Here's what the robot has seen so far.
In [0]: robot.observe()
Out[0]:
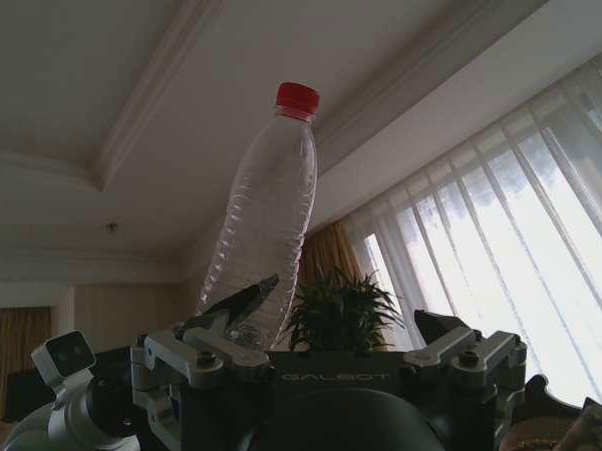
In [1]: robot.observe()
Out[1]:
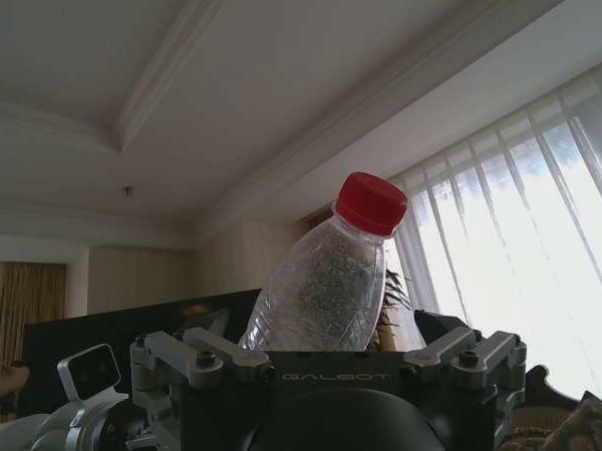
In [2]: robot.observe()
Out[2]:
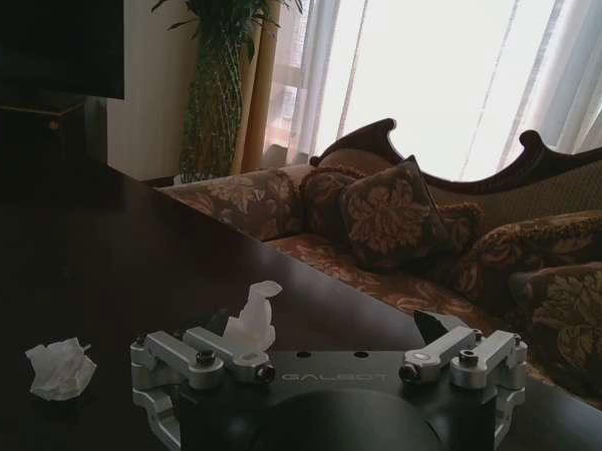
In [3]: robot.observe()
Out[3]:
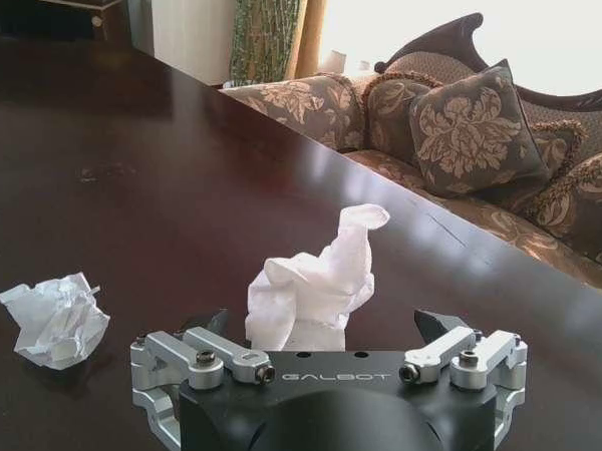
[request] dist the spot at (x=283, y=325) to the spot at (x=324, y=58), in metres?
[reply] 2.63 m
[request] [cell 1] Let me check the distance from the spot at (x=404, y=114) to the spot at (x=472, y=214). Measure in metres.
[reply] 0.92 m
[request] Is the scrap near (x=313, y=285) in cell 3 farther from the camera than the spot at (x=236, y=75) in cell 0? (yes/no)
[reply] no
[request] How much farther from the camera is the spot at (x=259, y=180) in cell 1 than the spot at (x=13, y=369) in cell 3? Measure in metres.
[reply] 2.70 m
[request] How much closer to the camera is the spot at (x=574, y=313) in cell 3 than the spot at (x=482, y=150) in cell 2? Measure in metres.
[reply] 1.74 m
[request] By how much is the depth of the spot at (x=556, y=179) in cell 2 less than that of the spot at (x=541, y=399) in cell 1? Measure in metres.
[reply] 0.29 m
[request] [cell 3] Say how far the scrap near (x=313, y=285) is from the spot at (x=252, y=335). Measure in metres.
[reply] 0.04 m
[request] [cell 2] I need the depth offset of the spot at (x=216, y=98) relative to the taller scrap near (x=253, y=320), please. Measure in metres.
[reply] 1.71 m
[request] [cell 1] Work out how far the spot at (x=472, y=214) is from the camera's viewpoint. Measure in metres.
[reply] 2.57 m
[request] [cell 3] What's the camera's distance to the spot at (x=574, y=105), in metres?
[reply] 1.24 m
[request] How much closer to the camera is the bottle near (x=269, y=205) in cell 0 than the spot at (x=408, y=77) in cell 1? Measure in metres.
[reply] 1.73 m
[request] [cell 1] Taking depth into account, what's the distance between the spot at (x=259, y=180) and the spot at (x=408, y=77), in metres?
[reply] 1.30 m
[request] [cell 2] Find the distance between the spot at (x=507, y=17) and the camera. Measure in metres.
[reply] 1.83 m
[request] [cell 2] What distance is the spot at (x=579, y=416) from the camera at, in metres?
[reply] 0.36 m
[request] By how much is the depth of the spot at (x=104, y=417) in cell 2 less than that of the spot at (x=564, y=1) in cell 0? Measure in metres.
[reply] 1.27 m
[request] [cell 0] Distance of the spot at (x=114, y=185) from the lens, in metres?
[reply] 2.33 m
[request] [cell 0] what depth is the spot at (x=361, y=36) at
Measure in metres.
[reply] 1.78 m
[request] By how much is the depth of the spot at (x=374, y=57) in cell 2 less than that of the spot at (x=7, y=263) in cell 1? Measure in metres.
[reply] 1.07 m
